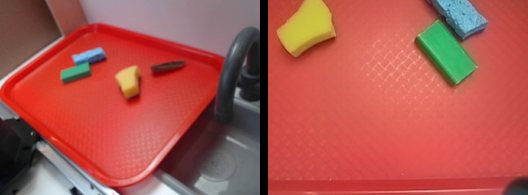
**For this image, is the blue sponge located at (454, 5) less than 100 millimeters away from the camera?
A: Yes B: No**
B

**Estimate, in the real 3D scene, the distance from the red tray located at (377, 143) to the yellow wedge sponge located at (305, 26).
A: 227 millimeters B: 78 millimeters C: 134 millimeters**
C

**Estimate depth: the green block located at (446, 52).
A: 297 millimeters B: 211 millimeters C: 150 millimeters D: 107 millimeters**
A

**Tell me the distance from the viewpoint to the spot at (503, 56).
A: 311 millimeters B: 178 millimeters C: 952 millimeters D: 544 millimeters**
A

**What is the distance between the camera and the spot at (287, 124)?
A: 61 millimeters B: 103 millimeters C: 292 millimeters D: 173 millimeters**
C

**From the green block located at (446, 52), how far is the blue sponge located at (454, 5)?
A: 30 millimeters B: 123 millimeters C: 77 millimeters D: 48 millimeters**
D

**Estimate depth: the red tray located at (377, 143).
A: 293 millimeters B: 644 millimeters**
A

